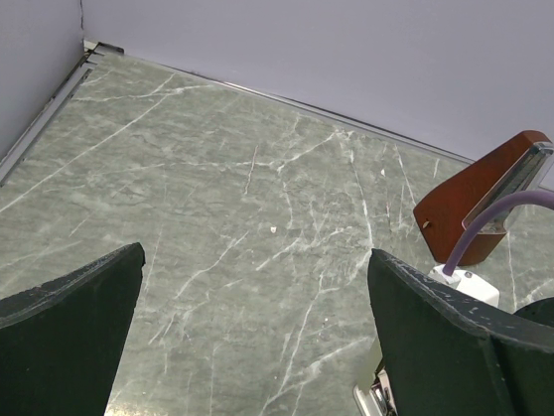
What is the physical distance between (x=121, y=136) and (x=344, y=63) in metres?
0.386

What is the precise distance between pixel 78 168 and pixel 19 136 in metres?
0.119

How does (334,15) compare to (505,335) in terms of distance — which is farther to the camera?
(334,15)

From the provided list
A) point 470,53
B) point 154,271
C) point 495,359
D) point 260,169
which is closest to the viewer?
point 495,359

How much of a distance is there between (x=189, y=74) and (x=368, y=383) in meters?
0.553

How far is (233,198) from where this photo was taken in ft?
1.754

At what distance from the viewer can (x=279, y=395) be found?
39.6cm

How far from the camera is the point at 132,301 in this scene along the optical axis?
0.454 ft

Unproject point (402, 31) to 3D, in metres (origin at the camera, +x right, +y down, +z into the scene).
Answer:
(0.200, -0.282, 0.619)

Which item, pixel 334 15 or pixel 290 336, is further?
pixel 334 15

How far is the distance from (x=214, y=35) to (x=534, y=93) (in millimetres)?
560

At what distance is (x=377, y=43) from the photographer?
63.8cm

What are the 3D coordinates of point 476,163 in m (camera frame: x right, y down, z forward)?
(0.270, -0.061, 0.529)

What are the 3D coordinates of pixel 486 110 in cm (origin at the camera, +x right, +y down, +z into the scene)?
(38.3, -17.8, 71.1)

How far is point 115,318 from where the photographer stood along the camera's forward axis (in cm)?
12.2

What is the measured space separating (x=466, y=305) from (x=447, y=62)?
66.6 cm

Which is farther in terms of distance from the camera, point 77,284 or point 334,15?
point 334,15

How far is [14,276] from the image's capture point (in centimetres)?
38.6

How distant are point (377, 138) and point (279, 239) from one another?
327mm

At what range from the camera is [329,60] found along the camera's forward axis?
26.21 inches

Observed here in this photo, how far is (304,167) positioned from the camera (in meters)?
0.616

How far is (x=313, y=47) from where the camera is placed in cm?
65.0

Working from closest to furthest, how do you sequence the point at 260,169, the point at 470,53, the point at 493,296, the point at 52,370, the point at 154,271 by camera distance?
the point at 52,370 → the point at 493,296 → the point at 154,271 → the point at 260,169 → the point at 470,53
